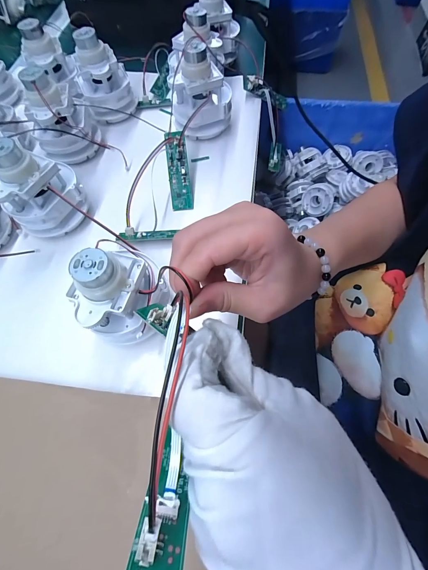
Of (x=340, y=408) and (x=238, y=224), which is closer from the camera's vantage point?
(x=238, y=224)

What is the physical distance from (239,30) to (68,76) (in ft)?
0.783

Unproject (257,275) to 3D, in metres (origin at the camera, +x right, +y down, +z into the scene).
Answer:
(0.025, -0.006, 0.157)

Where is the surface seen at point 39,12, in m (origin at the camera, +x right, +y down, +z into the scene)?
(-0.320, -0.500, 0.473)

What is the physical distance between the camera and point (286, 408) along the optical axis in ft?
0.350

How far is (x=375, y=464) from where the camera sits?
0.243 m

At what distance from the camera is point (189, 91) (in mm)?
277

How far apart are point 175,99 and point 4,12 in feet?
1.420

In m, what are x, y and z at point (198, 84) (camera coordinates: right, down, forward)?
(-0.016, -0.211, 0.274)

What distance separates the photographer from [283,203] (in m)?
0.652

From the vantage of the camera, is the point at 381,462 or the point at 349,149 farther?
the point at 349,149

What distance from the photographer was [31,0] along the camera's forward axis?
47.9 centimetres

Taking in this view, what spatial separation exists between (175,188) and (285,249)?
18.1 cm

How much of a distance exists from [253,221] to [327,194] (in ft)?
1.744

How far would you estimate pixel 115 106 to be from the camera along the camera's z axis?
32.1cm

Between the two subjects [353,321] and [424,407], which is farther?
[353,321]

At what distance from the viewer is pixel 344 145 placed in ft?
2.304

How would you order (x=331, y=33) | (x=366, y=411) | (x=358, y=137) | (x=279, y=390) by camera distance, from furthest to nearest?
(x=331, y=33) → (x=358, y=137) → (x=366, y=411) → (x=279, y=390)

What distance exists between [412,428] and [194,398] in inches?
8.31

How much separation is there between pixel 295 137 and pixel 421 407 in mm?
681

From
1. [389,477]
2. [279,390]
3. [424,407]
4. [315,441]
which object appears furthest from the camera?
[389,477]

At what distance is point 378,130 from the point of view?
2.183 feet

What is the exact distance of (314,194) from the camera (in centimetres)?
60.7
